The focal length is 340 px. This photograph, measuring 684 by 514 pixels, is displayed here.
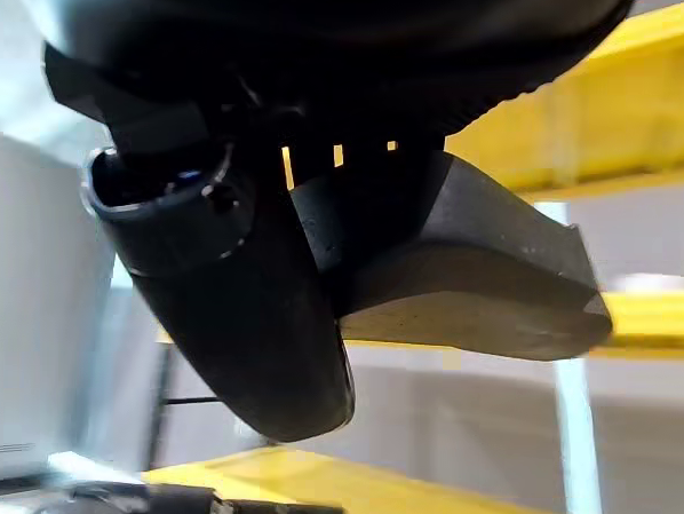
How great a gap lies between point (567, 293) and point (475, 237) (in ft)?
0.206

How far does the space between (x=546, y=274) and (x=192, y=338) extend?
0.116 m

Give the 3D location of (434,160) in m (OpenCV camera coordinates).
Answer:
(0.027, -0.029, 0.106)

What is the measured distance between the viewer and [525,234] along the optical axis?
12.2 cm

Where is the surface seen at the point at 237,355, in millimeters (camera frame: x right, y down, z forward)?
(-25, 24, 83)

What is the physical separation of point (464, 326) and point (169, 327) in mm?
111

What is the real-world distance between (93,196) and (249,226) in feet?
0.091

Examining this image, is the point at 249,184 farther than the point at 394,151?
No

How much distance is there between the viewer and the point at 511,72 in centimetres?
6.6

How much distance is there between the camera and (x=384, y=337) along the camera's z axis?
142mm

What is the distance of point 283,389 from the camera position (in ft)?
0.309

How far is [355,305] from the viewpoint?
10.4 centimetres

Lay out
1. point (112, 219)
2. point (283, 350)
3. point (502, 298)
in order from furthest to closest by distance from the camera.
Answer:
point (502, 298) → point (283, 350) → point (112, 219)

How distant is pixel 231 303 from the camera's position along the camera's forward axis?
0.074 meters

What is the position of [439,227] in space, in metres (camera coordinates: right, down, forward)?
(0.027, -0.008, 0.097)

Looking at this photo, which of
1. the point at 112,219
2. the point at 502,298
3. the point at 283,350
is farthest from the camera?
the point at 502,298

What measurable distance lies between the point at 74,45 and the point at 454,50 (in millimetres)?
58

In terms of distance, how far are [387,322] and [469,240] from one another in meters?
0.043

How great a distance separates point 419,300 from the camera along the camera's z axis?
4.41 inches

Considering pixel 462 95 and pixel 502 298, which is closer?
pixel 462 95

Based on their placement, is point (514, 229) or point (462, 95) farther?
point (514, 229)

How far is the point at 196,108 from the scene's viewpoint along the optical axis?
0.062m

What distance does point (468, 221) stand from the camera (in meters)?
0.102
